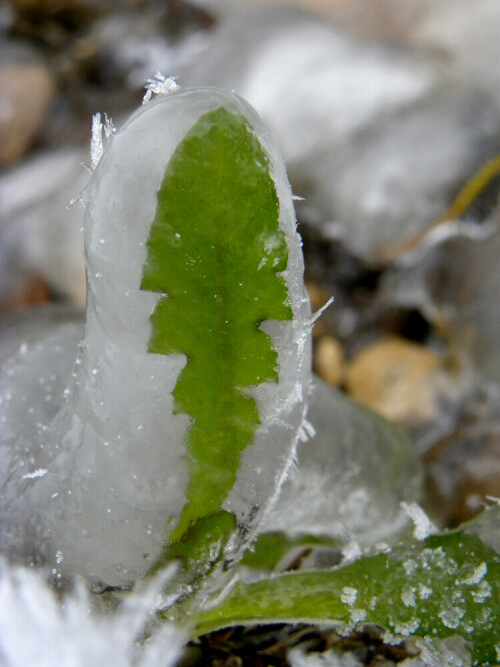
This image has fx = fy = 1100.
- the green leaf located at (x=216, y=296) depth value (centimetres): 12.8
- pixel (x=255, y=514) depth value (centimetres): 14.5
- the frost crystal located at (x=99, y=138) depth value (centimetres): 13.4
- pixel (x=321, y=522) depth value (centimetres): 17.8
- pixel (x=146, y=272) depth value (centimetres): 12.7
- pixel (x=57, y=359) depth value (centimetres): 17.1
